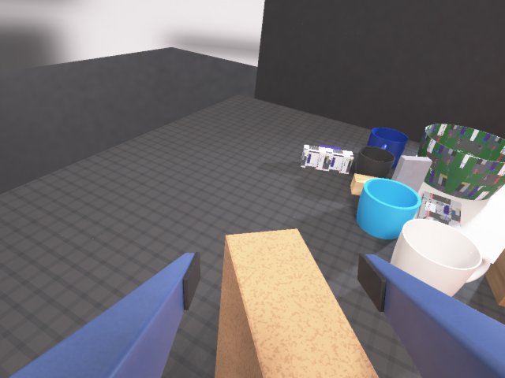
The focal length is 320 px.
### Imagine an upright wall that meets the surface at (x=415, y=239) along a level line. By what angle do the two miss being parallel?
5 deg

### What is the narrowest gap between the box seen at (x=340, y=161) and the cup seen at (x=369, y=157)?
0.6 cm

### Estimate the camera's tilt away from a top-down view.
57 deg

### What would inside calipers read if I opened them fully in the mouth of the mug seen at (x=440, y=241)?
8.9 cm

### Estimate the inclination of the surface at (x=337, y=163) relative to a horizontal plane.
90 deg

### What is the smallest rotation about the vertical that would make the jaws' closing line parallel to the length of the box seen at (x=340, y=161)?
6 deg

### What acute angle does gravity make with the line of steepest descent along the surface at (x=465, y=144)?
7 deg

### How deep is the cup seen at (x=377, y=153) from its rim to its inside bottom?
5.6 cm

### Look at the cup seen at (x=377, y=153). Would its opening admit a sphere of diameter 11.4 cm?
no

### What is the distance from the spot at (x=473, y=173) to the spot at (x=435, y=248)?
25.9 cm

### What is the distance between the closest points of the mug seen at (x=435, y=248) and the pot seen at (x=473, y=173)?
25.0 cm

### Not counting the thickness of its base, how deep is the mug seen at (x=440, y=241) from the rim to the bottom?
7.7 cm

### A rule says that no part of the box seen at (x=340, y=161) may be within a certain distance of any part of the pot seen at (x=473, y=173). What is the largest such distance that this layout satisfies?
15.1 cm

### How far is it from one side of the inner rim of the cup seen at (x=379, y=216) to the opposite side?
8.0 cm

